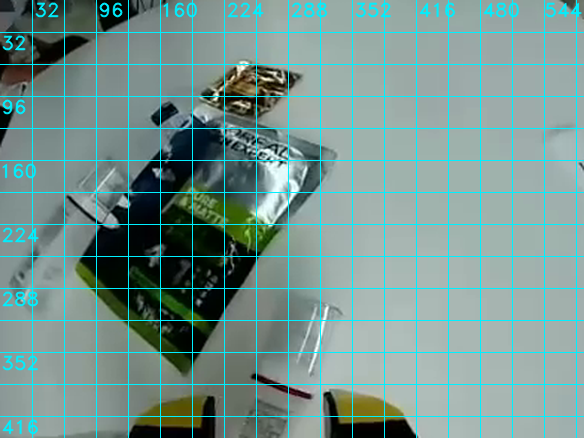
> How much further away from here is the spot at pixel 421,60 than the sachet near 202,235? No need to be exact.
Estimated 7 cm.
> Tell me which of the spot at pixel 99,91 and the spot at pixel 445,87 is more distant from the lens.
The spot at pixel 99,91 is further.
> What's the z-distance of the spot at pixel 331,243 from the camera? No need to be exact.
The depth is 17 cm.
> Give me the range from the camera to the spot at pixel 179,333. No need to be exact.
Somewhere near 15 cm.
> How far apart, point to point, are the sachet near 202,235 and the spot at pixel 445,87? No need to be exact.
About 22 cm apart.
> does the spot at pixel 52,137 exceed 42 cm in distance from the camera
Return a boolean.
False
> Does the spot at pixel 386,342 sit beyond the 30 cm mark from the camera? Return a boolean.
False
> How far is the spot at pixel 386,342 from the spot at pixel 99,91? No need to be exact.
It's about 36 cm.
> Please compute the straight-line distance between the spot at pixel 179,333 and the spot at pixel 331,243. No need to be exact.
10 cm
